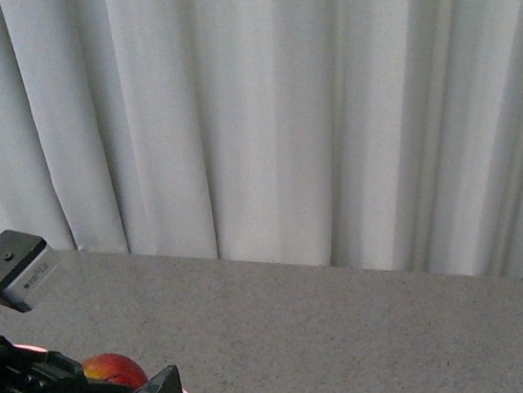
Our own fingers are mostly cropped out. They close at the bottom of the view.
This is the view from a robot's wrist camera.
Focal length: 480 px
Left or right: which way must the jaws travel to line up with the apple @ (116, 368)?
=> left
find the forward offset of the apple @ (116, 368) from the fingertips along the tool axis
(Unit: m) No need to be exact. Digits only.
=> 0.22
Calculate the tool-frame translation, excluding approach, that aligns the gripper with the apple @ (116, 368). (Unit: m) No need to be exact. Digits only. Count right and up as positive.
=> [-0.18, -0.19]
